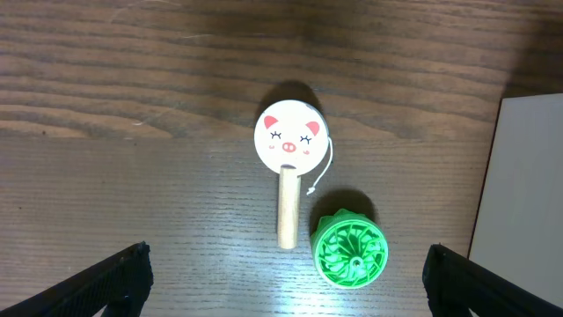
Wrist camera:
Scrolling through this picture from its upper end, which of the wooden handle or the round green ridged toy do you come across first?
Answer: the wooden handle
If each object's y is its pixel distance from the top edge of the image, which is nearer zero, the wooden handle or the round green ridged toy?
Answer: the wooden handle
